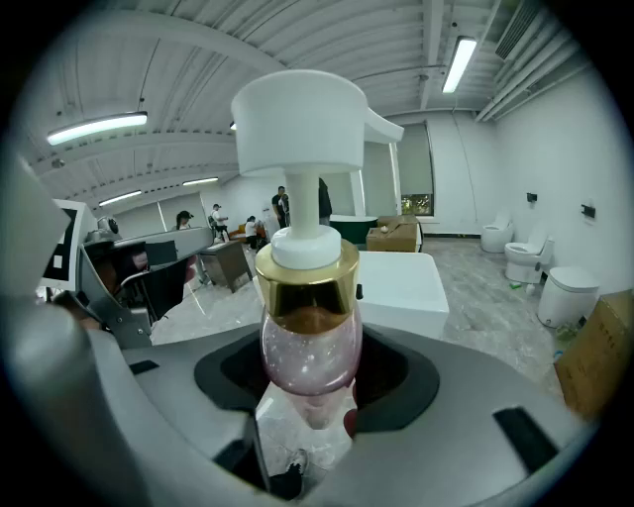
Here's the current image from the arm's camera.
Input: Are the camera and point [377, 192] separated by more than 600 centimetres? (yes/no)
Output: No
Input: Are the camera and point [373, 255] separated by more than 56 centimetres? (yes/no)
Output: Yes
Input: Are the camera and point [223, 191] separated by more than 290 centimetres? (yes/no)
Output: Yes
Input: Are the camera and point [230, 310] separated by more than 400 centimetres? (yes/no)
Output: No
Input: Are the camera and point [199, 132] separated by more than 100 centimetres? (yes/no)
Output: Yes
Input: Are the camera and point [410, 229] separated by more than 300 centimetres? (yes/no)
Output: No
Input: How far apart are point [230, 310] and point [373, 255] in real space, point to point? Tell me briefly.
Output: That's roughly 187 centimetres.
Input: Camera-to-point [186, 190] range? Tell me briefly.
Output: Roughly 424 centimetres.
